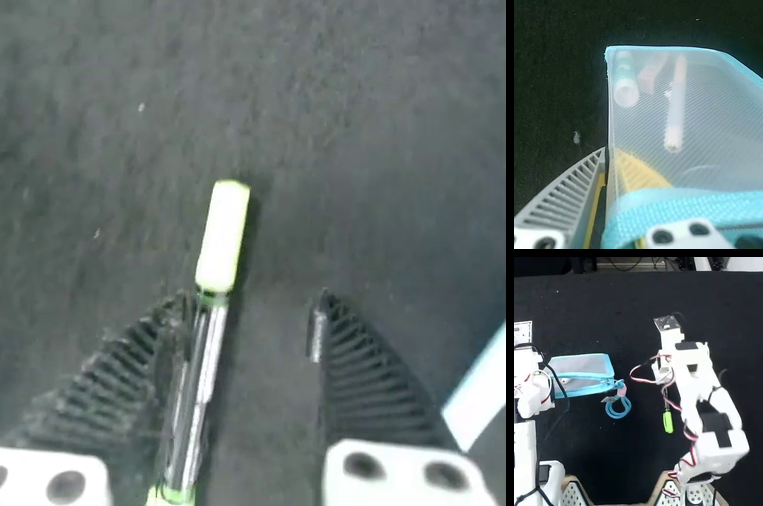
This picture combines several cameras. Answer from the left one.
Operator: distance camera point (440, 452)
A. 8.2cm
B. 5.1cm
Robot: A
Operator: Give the depth of point (209, 278) relative to the camera.
A. 7.9cm
B. 13.1cm
Robot: B
Operator: what is distance of point (103, 116) to the camera
A. 30.8cm
B. 12.5cm
C. 19.6cm
Robot: B
Operator: What is the Euclidean distance between point (97, 297) and point (103, 116)?
A. 10.1cm
B. 5.4cm
Robot: B
Operator: what is distance of point (97, 297) to the camera
A. 14.3cm
B. 8.7cm
Robot: A
